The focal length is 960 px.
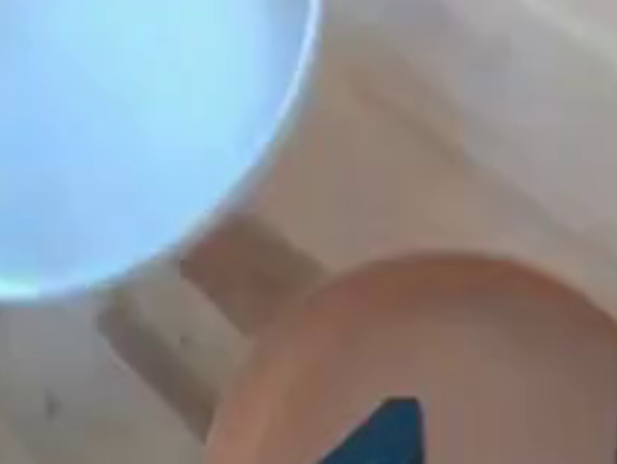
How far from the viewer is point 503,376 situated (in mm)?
356

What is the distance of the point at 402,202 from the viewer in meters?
0.39

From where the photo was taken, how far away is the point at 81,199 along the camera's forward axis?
34.0 cm

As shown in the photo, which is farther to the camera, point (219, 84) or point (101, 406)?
point (101, 406)

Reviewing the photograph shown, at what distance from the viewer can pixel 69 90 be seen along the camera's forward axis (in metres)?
0.36

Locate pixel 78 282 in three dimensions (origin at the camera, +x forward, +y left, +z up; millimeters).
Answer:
(321, 73, -17)

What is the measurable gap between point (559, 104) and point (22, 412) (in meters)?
0.27

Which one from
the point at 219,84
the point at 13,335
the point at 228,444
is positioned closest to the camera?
the point at 219,84

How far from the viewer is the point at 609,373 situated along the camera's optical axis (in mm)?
338

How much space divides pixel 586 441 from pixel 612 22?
16.4cm

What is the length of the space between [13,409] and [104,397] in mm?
48

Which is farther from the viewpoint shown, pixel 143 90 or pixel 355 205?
pixel 355 205

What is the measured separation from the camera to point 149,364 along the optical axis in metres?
0.42

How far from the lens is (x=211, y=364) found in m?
0.41

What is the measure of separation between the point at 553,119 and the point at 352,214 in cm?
9.0

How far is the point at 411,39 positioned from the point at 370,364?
13.7 cm

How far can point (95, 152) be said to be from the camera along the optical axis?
346 millimetres

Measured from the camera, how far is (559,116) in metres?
0.37

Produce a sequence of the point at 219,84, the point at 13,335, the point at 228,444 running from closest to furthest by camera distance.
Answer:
the point at 219,84 < the point at 228,444 < the point at 13,335

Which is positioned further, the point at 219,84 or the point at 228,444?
the point at 228,444

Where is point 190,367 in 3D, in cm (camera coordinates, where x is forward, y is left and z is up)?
(41.3, 4.9, -5.8)

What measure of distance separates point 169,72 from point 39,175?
0.06 meters

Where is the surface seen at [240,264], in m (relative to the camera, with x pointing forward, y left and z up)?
(0.414, 0.028, -0.014)
